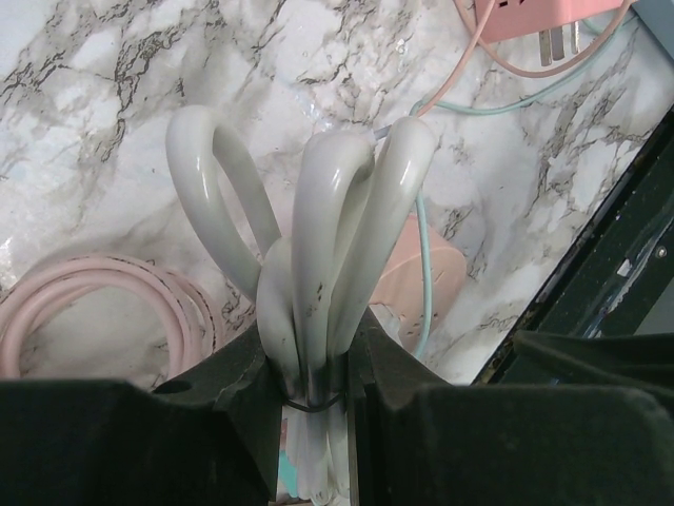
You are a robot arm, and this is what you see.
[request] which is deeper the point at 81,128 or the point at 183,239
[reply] point at 183,239
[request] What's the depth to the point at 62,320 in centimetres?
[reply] 19.5
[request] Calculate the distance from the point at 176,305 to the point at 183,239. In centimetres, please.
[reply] 3.3
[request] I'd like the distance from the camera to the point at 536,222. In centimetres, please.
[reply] 31.0
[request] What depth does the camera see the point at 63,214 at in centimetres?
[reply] 18.4
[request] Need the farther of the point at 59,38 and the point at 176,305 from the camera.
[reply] point at 176,305
